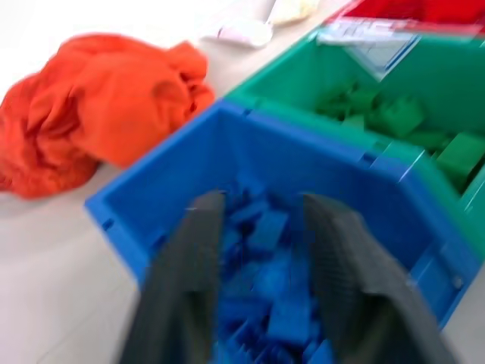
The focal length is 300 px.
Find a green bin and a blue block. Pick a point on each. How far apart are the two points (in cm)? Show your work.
Green bin: at (326, 64), depth ~ 28.5 cm
Blue block: at (263, 240), depth ~ 20.7 cm
Offset in the image plane ~ 16.7 cm
Depth offset = 28.5 - 20.7 = 7.8 cm
Distance = sqrt(offset in the image plane**2 + depth offset**2) = sqrt(16.7**2 + 7.8**2) = 18.4 cm
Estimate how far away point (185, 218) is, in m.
0.074
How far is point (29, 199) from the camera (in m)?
0.357
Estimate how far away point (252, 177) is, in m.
0.249
